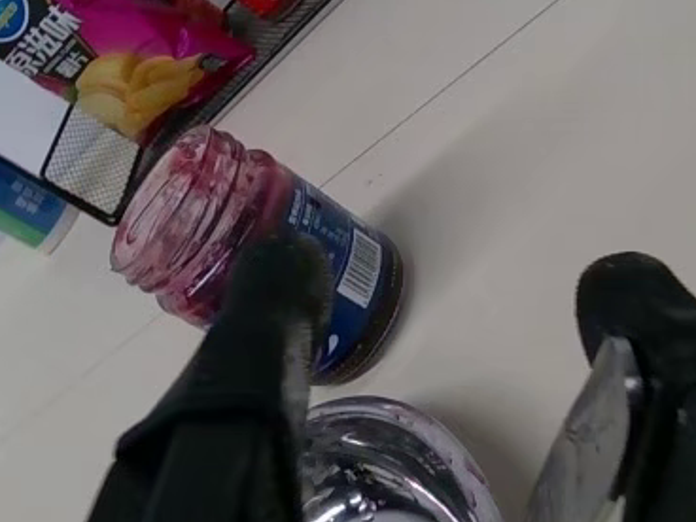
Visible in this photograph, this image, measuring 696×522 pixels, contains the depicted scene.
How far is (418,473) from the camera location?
0.601 feet

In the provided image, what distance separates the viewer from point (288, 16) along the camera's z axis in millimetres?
512

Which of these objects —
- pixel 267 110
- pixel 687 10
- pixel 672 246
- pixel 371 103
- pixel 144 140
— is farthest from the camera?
pixel 144 140

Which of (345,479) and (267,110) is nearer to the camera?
(345,479)

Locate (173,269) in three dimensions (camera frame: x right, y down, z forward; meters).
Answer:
(-0.052, 0.002, 0.227)

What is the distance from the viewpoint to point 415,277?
0.255 metres

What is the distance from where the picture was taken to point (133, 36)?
0.497m

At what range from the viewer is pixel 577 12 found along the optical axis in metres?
0.264

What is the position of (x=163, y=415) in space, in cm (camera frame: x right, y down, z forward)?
(-1.8, 1.5, 7.5)

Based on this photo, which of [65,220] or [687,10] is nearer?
[687,10]

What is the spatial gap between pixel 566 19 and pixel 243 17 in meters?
0.359

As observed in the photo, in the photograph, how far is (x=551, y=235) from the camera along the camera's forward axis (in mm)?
216

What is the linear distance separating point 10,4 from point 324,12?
0.203 meters

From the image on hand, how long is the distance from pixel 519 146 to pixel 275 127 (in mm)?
212

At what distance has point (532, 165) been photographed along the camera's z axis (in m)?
0.240

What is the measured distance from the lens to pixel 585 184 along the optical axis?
21.7 cm

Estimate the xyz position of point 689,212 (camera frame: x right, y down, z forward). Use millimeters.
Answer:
(86, -12, 185)

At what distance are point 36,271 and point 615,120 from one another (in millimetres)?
615

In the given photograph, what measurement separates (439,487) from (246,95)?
0.373 meters

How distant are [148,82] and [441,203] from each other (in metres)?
0.324

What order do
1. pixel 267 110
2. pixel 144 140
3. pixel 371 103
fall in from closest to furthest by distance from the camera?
pixel 371 103, pixel 267 110, pixel 144 140

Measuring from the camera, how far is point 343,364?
0.805ft

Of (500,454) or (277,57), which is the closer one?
(500,454)
